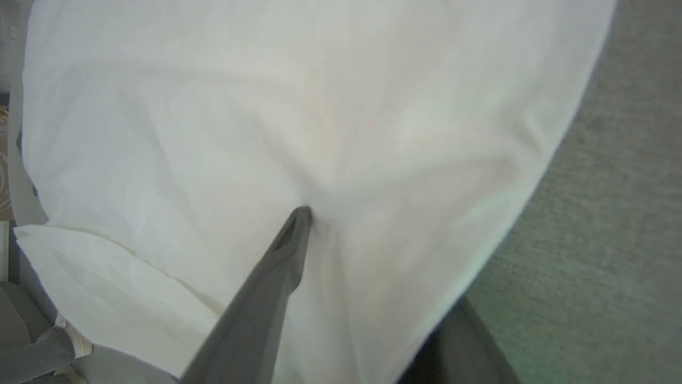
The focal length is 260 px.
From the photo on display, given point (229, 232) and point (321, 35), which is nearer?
point (321, 35)

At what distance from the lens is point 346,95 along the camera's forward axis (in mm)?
117

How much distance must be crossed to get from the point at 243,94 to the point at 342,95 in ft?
0.18

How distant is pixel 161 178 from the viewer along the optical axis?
6.18 inches

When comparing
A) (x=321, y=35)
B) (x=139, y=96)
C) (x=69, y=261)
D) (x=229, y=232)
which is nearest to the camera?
(x=321, y=35)

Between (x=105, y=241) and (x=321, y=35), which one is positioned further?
(x=105, y=241)

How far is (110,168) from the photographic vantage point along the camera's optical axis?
0.556 ft

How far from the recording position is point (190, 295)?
0.15 m

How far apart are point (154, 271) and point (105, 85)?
0.13 meters

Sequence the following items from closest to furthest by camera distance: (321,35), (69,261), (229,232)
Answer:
(321,35), (229,232), (69,261)

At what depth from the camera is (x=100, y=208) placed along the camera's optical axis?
0.17m

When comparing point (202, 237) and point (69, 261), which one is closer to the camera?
point (202, 237)

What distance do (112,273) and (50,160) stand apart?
10.2cm

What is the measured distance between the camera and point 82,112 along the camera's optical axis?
17.7cm

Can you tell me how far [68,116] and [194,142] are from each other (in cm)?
12.4

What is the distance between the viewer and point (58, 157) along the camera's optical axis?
0.602ft

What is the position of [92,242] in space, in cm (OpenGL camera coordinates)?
(-17.6, -3.6, -18.0)

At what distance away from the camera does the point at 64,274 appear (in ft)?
0.61

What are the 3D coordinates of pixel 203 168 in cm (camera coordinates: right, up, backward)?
(-7.6, 1.3, -14.5)

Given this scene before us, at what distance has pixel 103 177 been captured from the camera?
0.561 feet

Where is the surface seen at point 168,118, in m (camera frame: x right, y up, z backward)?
(-0.102, 0.043, -0.153)

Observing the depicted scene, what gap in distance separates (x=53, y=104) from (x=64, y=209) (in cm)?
8.0

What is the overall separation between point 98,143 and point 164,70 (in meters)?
0.07
